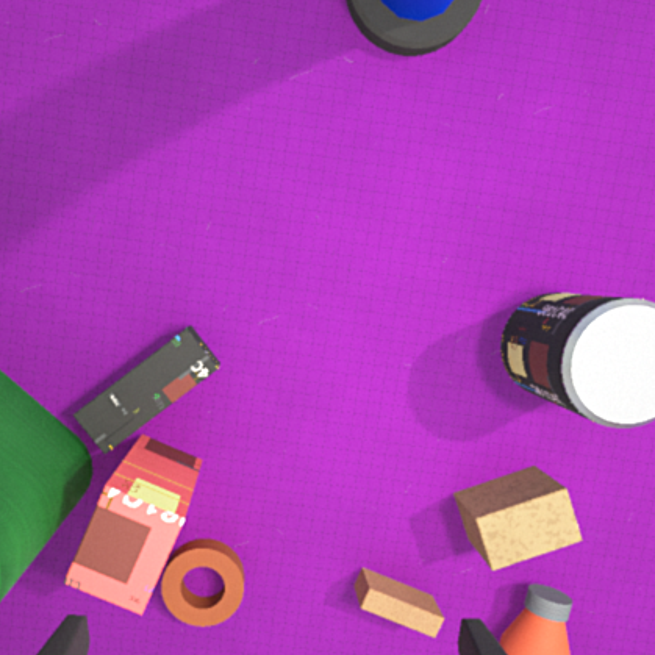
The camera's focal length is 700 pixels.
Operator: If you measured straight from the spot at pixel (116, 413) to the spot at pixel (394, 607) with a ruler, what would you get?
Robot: 23.3 cm.
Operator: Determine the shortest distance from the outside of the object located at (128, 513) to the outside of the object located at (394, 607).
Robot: 14.0 cm.
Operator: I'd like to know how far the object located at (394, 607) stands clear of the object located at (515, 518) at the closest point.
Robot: 5.0 cm.
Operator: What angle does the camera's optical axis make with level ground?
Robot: 83 deg.
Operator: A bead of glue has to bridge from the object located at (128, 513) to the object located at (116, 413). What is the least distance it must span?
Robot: 0.7 cm.
